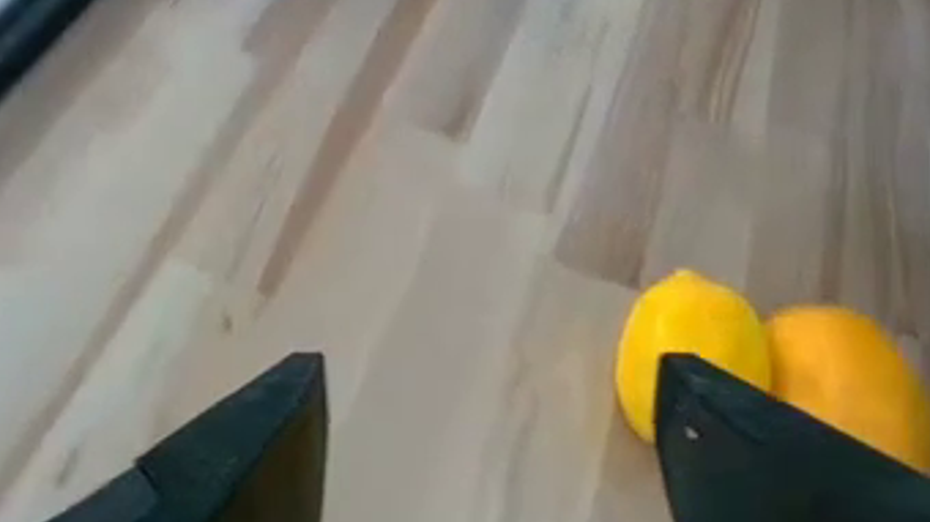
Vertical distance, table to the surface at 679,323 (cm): 4
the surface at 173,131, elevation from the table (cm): 0
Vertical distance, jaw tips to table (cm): 19
